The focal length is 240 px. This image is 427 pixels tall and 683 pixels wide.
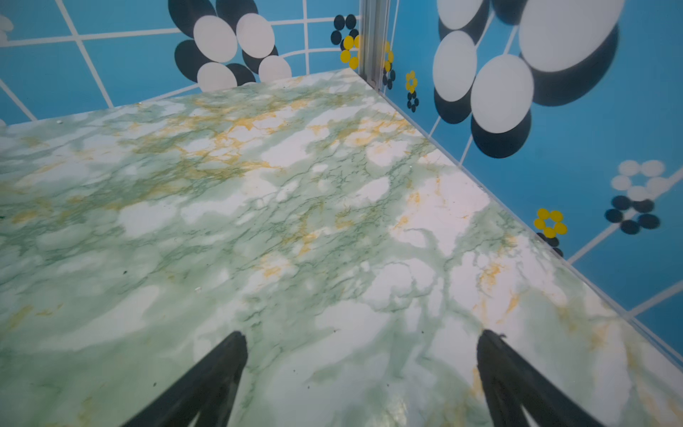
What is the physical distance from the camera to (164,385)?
138mm

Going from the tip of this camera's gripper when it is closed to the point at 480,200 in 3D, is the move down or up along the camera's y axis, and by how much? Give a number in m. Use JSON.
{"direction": "up", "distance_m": 0.056}

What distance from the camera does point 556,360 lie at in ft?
0.515

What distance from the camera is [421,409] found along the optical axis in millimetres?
137

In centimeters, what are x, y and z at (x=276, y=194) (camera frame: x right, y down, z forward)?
(-8.3, -1.1, 23.7)

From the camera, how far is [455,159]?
35.8cm

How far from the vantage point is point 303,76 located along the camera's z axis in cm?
40.5

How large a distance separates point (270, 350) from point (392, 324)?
0.081 m

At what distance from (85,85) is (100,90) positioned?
13mm

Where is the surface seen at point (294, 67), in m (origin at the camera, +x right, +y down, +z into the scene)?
(-0.117, -0.229, 0.419)

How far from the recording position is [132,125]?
0.298 metres

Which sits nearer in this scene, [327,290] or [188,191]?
[327,290]

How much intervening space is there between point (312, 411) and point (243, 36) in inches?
17.47

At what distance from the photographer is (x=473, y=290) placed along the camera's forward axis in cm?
18.4

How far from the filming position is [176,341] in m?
0.153

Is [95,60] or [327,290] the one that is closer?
[327,290]

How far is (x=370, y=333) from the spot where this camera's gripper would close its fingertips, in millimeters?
73

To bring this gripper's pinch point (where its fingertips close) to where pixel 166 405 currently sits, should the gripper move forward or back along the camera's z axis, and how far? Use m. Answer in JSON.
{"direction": "back", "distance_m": 0.037}

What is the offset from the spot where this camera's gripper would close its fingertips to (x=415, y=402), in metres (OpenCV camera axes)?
(0.033, 0.056, 0.044)

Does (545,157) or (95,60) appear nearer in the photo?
(545,157)

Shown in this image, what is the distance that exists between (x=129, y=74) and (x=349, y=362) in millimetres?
449

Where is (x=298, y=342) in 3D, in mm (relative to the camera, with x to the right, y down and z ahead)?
(-40, 83, 155)

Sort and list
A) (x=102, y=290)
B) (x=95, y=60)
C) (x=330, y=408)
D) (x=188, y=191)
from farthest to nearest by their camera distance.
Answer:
(x=95, y=60) → (x=188, y=191) → (x=102, y=290) → (x=330, y=408)

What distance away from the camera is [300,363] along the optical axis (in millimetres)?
148

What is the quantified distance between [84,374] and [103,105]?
0.365 metres

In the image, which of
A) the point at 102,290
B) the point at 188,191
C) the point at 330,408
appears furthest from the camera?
the point at 188,191

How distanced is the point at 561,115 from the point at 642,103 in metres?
0.054
